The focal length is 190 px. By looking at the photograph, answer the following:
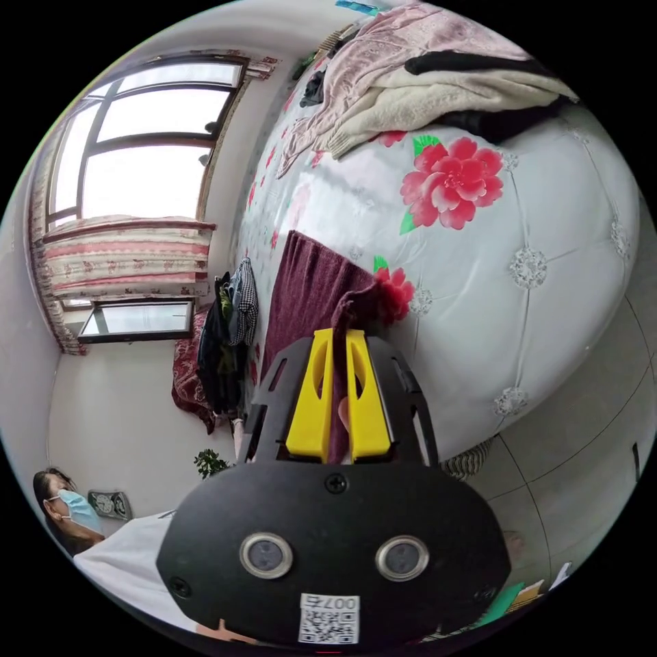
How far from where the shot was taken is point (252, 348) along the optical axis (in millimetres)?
814

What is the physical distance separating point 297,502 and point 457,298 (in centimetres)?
17.6

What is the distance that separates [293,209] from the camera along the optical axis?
1.428 feet

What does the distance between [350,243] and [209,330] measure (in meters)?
0.742

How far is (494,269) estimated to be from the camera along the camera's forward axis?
11.4 centimetres

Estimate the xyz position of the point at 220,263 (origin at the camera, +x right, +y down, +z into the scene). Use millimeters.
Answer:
(-958, -640, 1471)

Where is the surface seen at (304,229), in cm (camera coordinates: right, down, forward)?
(-5.5, -23.1, 37.9)

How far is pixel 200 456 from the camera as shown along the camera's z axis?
0.962m

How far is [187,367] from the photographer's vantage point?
1.360 m

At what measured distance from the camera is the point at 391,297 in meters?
0.205

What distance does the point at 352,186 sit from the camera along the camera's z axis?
24.8 cm

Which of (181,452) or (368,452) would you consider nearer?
(368,452)

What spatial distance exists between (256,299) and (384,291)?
0.600 metres

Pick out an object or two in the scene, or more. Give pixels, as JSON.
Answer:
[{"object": "window", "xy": [143, 150]}, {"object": "bed", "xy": [547, 260]}, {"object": "skirt", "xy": [308, 301]}]

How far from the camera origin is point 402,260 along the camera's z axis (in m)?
0.190

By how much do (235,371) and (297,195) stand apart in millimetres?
926

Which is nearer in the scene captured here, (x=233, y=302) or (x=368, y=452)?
(x=368, y=452)

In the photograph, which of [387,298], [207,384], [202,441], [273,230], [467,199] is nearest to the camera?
[467,199]
